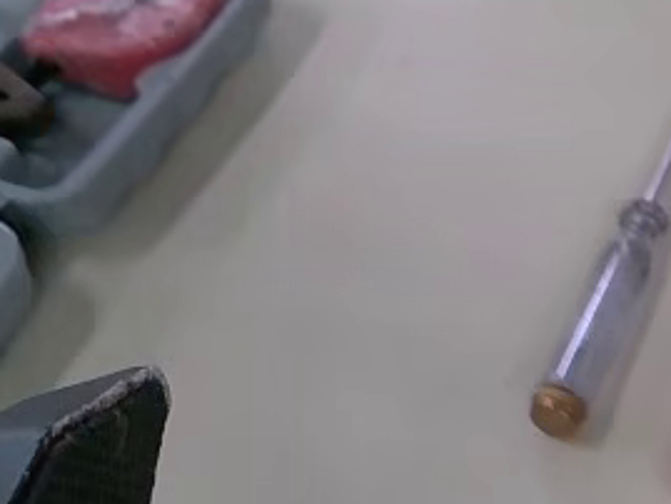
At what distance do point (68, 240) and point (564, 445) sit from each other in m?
0.157

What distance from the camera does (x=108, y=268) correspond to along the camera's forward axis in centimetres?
28.9

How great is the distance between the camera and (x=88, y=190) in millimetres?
277

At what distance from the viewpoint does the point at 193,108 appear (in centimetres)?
31.2

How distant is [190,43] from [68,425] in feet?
0.814

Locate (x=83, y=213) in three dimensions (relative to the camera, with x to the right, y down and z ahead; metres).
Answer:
(-0.070, -0.011, 0.282)

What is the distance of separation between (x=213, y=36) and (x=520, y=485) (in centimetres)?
16.8

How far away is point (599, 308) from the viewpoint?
0.761ft

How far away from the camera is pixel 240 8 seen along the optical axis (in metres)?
0.318

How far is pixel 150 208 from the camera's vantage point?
303 mm

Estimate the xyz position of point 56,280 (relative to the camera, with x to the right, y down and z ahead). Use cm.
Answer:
(-7.9, 0.9, 28.8)

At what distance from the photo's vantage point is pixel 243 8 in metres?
0.320

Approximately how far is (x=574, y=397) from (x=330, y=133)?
0.131m

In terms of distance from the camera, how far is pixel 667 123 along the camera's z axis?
0.957ft

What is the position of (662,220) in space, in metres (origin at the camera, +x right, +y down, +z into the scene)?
(0.085, -0.008, 0.248)

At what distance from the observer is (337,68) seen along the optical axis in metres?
0.335
